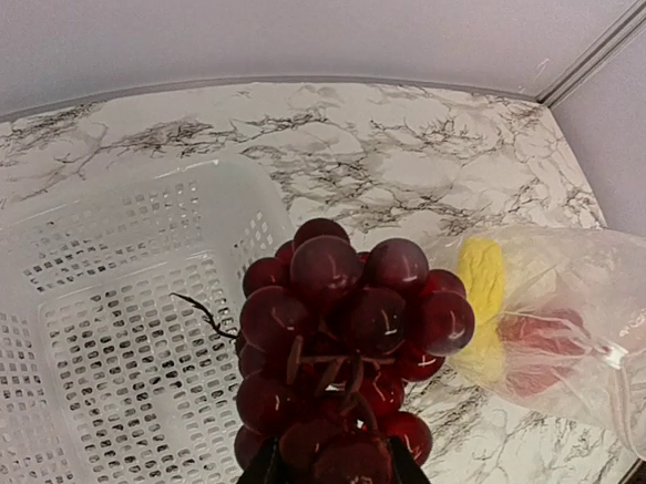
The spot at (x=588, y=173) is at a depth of 25 inches.
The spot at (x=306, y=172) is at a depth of 16 inches.
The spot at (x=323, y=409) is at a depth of 3 inches.
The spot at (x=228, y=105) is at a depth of 17 inches.
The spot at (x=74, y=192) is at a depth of 9 inches.
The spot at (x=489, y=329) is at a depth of 11 inches.
